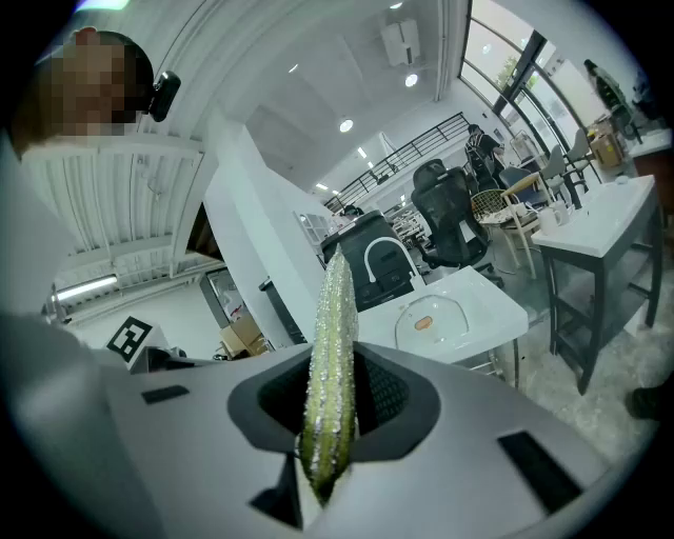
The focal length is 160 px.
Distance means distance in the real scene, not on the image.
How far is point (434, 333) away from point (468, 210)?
3.405 ft

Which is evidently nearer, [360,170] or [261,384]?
[261,384]

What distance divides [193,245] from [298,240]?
9.249ft

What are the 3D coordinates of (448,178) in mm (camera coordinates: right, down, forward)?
(809, -634, 932)

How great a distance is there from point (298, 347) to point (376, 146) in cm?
726.7

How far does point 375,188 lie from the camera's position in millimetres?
5843

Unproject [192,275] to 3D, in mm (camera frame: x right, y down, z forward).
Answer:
(-3439, 233, 3011)

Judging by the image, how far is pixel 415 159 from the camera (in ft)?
16.252

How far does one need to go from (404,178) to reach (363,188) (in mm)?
1686

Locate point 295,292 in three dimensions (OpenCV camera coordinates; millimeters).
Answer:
(-233, 150, 873)

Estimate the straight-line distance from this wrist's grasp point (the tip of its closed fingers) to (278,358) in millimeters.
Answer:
40

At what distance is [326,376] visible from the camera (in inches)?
2.59

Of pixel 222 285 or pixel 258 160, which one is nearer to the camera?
pixel 258 160

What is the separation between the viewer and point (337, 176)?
6.260 metres

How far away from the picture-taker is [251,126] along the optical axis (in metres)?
3.493

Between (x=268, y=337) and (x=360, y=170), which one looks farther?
(x=360, y=170)

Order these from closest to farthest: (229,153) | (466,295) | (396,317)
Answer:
(466,295), (396,317), (229,153)

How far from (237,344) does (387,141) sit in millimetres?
7405

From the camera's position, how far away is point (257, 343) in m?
1.511

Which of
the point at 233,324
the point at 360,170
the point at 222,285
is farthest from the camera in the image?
the point at 360,170

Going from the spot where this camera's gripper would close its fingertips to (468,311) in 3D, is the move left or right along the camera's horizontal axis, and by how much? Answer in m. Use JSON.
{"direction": "right", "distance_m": 0.501}

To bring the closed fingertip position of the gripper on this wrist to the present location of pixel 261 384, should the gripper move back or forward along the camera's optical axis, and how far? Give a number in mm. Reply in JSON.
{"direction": "back", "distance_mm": 55}

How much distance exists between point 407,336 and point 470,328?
0.272 metres

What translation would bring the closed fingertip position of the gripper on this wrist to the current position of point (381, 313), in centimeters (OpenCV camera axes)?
(25.1, 20.7, 72.0)

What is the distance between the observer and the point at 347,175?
243.78 inches

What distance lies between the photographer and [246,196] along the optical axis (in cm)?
88.6

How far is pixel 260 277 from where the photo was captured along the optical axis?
5.291 ft
